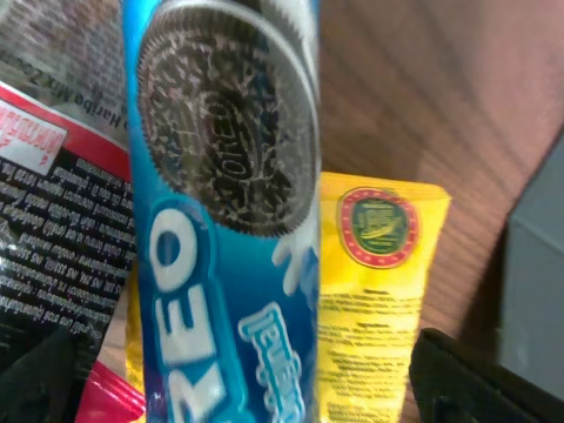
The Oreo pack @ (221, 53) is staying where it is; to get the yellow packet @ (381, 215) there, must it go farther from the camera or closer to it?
closer
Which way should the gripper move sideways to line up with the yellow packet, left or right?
right
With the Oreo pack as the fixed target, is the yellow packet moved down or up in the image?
up
